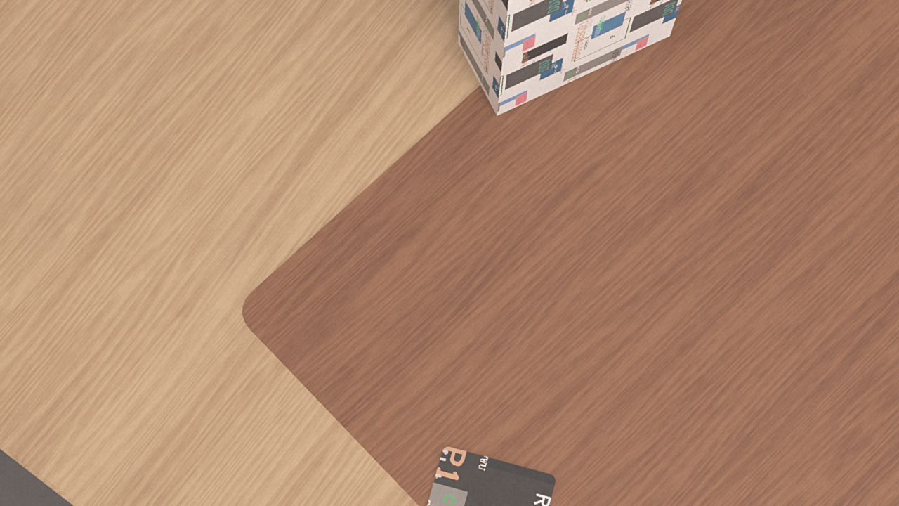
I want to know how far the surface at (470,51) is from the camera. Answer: 79.1 centimeters
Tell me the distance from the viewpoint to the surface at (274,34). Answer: 81.3 centimeters
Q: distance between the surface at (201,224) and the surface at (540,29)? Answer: 19.2 centimeters
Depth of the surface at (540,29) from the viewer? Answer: 72.1 centimeters
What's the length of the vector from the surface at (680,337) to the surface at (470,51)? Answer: 17.1 centimeters
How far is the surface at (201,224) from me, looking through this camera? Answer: 78.5 centimeters
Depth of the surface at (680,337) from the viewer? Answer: 77.1 centimeters
